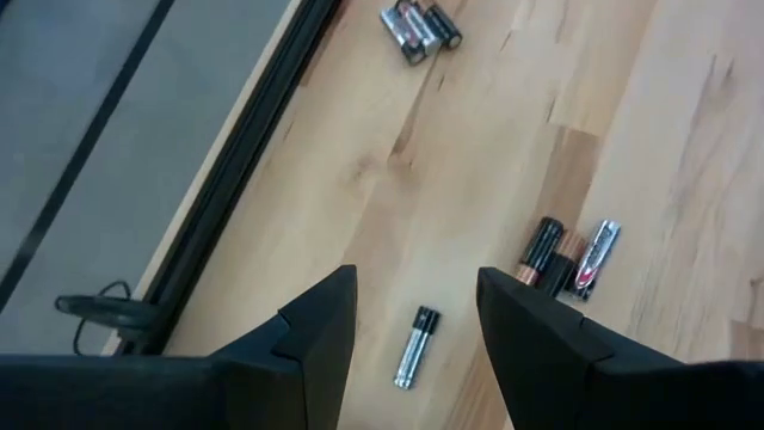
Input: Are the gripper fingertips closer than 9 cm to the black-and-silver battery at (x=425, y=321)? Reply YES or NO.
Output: NO
